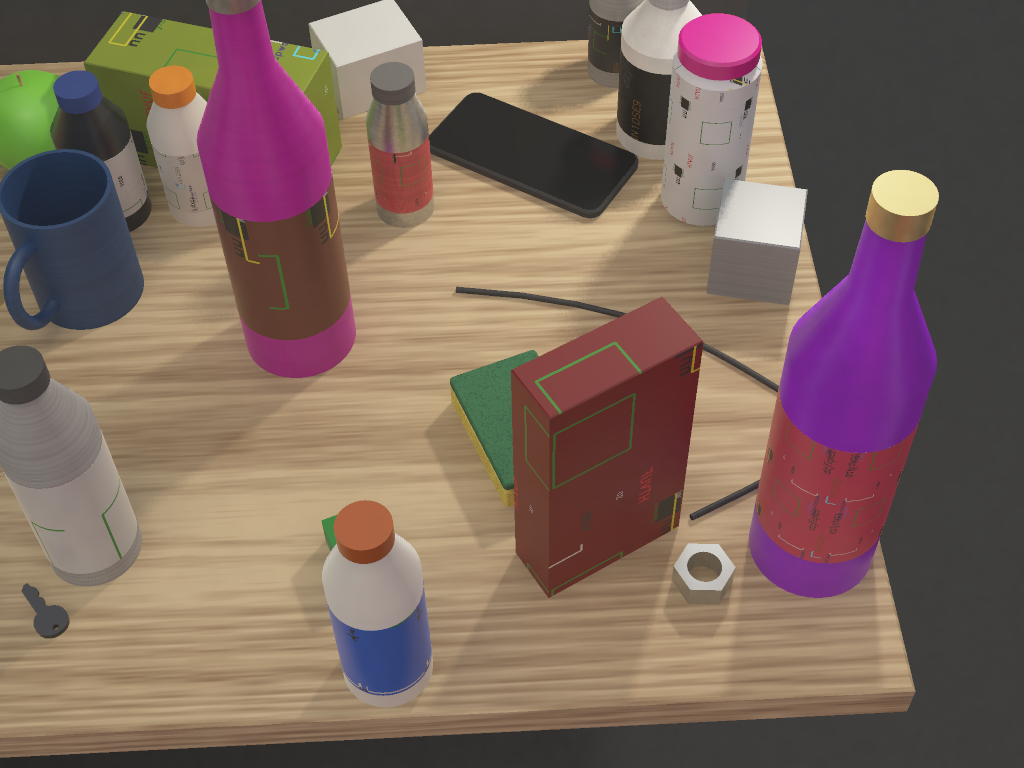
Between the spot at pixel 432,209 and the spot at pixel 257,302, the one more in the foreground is the spot at pixel 257,302.
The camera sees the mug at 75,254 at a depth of 38 inches.
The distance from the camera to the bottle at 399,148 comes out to 40 inches.
